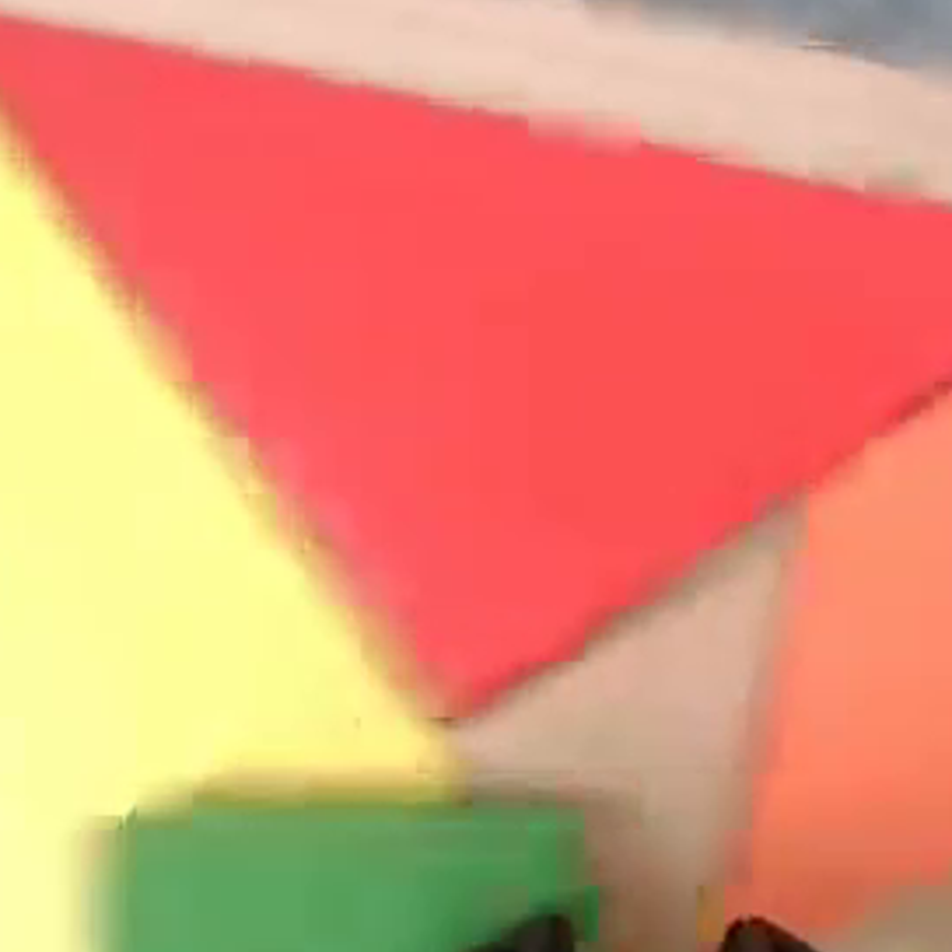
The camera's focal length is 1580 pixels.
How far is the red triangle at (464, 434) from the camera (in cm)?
12.9
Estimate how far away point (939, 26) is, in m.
0.142
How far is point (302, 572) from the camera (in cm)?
13.2
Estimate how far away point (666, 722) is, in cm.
13.8
